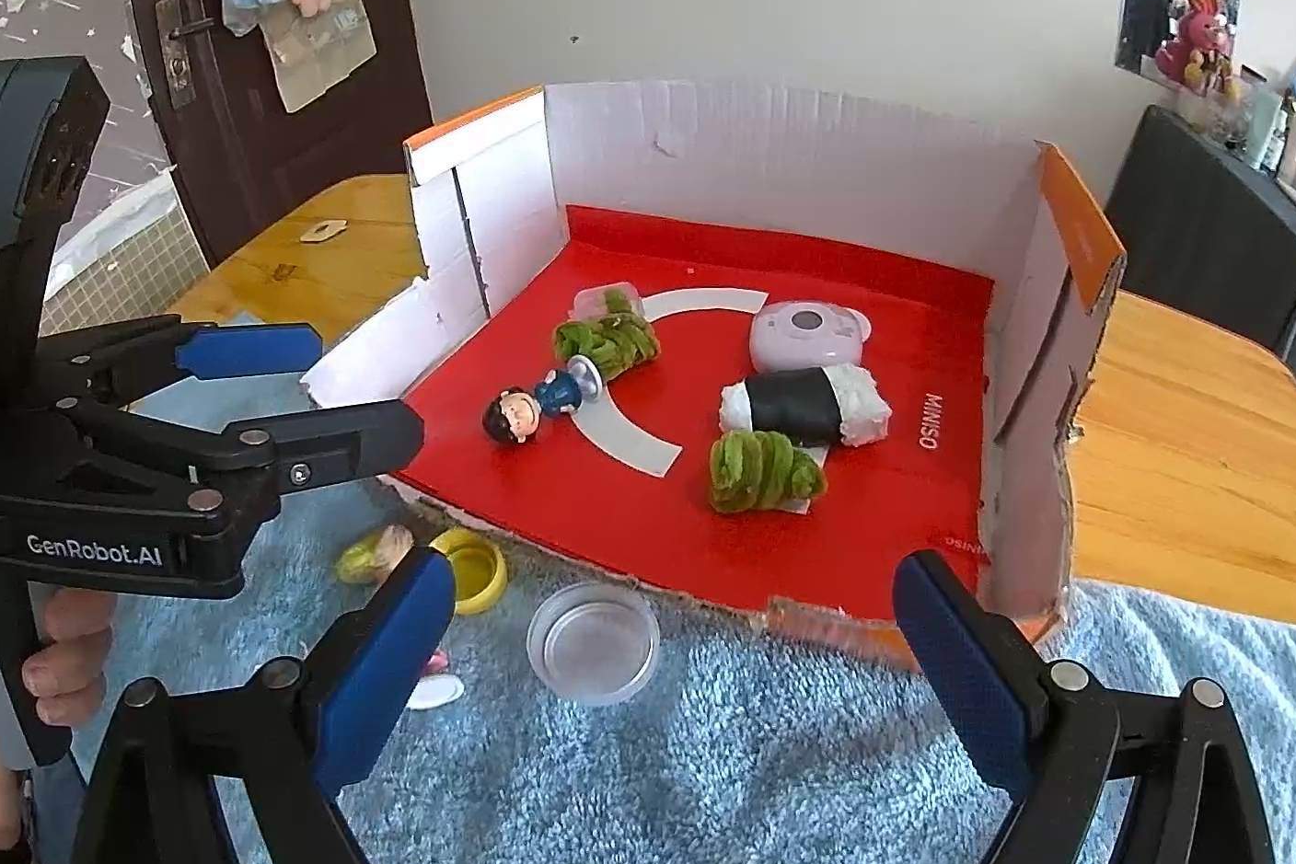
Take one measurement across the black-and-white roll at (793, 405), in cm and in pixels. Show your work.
True size ≈ 6.5 cm
Edges: (721, 405), (887, 405)
Size in pixels = 887 − 721 = 166 px
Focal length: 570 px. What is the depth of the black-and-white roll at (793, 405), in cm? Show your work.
Depth = focal length × true size ÷ size in pixels = 570 × 6.5 ÷ 166 = 22.3 cm
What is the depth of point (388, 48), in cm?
120.4
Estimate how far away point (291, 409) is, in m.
0.260
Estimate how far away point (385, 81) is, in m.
1.247
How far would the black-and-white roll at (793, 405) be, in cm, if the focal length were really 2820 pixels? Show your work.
Depth = focal length × true size ÷ size in pixels = 2820 × 6.5 ÷ 166 = 110.4 cm
